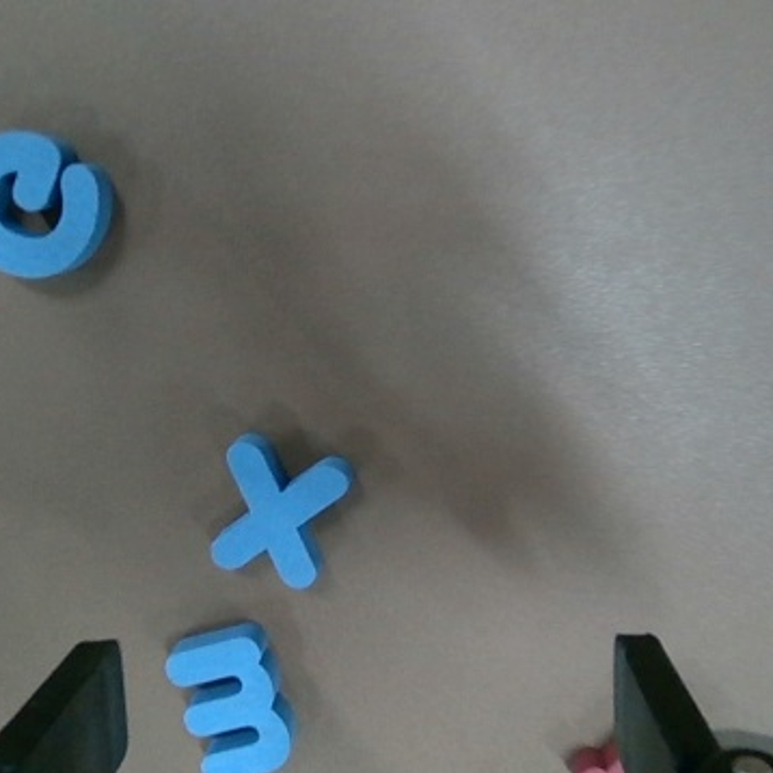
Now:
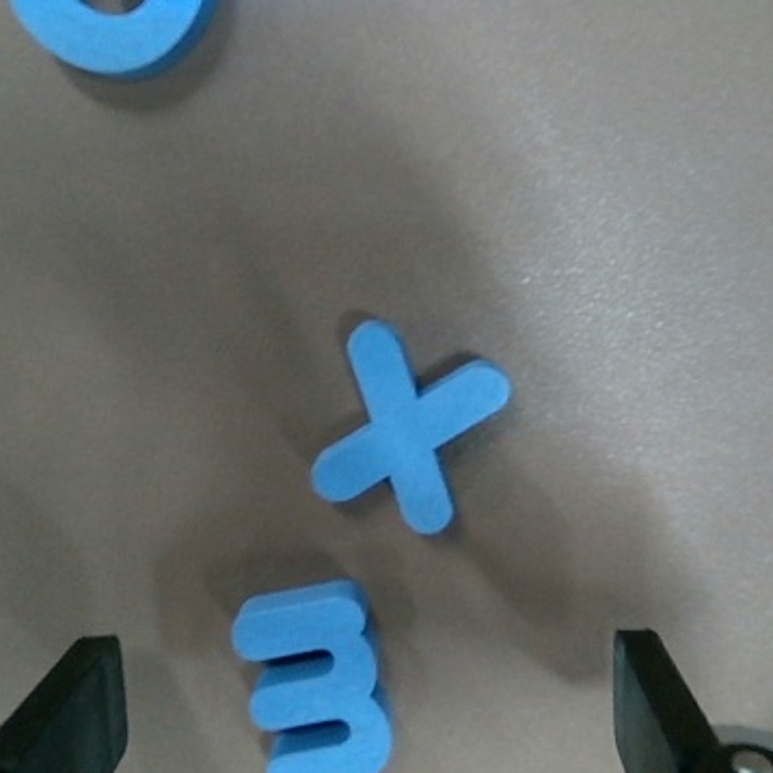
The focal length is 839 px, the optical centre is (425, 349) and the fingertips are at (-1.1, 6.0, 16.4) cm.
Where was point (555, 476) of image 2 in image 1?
[407, 533]
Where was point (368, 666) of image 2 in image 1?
[267, 686]
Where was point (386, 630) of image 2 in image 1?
[284, 657]
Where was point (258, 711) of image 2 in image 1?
[191, 723]
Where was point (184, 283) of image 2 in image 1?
[110, 418]
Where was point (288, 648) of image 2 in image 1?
[207, 676]
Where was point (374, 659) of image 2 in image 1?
[272, 681]
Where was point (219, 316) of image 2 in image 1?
[137, 439]
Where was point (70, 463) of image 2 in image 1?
[39, 552]
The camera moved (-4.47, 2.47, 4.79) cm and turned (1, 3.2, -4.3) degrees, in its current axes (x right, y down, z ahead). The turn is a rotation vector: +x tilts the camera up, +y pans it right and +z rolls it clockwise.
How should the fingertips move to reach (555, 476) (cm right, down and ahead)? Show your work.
In image 1: (407, 533)
Lens distortion: small
With the camera's turn undone = (407, 533) rotated by (-1, -3.2, 4.3) degrees = (345, 545)
Disparity in x = 345 − 555 = -210 px
Pixels from centre = 345 − 425 = -80 px
Depth = (focal length × move right − pixels from centre × move ahead) ÷ disparity = (839 × (-4.47) − (-80) × 4.79) ÷ (-210) = (-3750.33 − (-383.2)) ÷ (-210) = -3367.13 ÷ (-210) = 16.0 cm
Right of the camera = (x − centre x) × depth ÷ focal length = (555 − 425) × 16.0 ÷ 839 = 2.5 cm
Down from the camera = (y − centre y) × depth ÷ focal length = (476 − 349) × 16.0 ÷ 839 = 2.4 cm
From the fingertips = (right, down, depth) − fingertips = (2.5, 2.4, 16.0) − (-1.1, 6.0, 16.4) = (3.6, -3.6, -0.4) cm
Is that point where the fingertips would close? no
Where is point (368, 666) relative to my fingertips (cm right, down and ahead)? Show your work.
In image 1: (267, 686)
Lens distortion: small
With the camera's turn undone = (267, 686) rotated by (-1, -3.2, 4.3) degrees = (191, 693)
Disparity in x = 191 − 368 = -177 px
Pixels from centre = 191 − 425 = -234 px
Depth = (focal length × move right − pixels from centre × move ahead) ÷ disparity = (839 × (-4.47) − (-234) × 4.79) ÷ (-177) = (-3750.33 − (-1120.86)) ÷ (-177) = -2629.47 ÷ (-177) = 14.9 cm
Right of the camera = (x − centre x) × depth ÷ focal length = (368 − 425) × 14.9 ÷ 839 = -1.0 cm
Down from the camera = (y − centre y) × depth ÷ focal length = (666 − 349) × 14.9 ÷ 839 = 5.6 cm
From the fingertips = (right, down, depth) − fingertips = (-1.0, 5.6, 14.9) − (-1.1, 6.0, 16.4) = (0.1, -0.4, -1.5) cm
Is that point where the fingertips would close? yes
